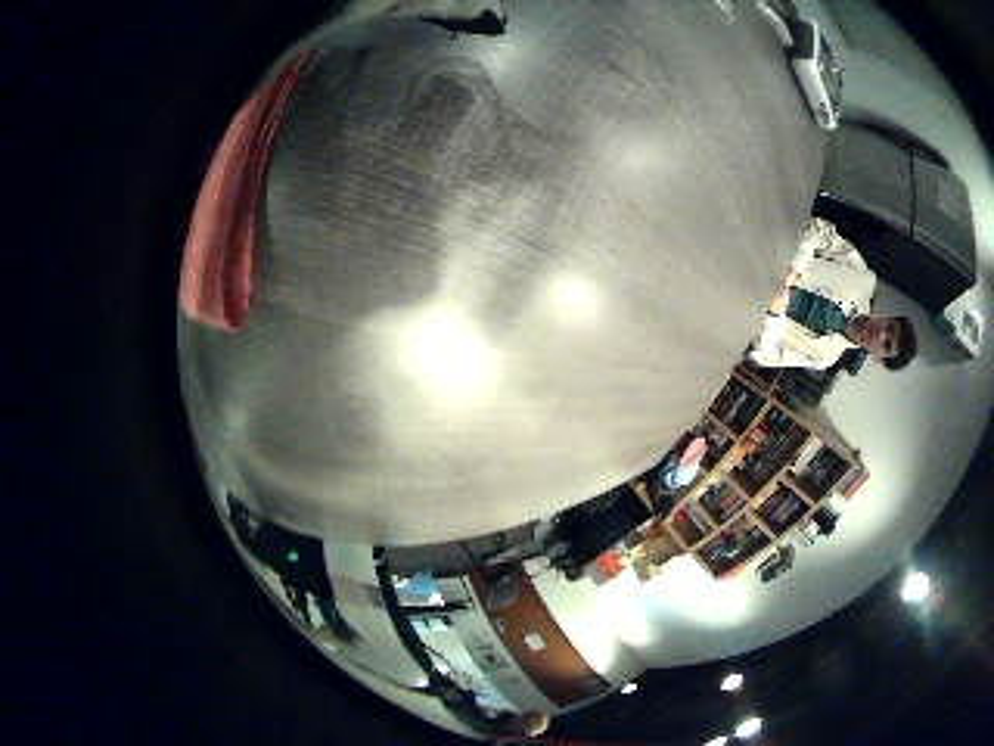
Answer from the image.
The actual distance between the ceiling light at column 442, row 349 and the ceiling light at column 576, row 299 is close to 7.7 cm.
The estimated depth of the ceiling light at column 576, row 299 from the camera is 13.3 cm.
